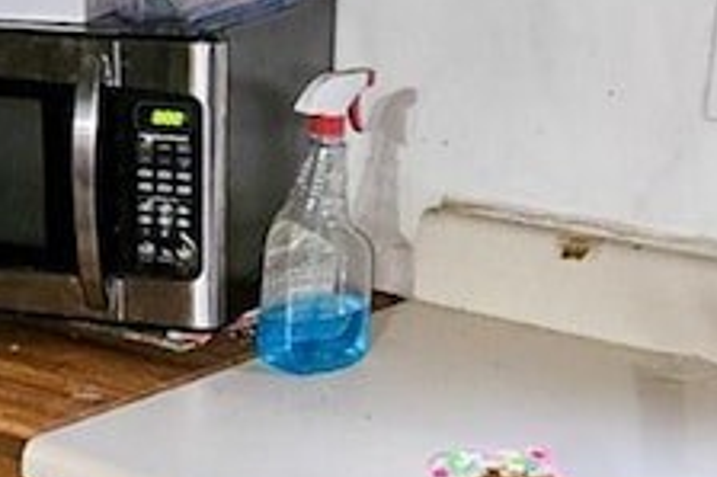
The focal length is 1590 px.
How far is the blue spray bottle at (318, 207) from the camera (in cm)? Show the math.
Edge pixels: (314, 79), (314, 376)
Real size ≈ 28.6 cm
Apparent size = 376 - 79 = 297 px
Distance = focal length × real size / apparent size = 1590 × 28.6 / 297 = 153.1 cm
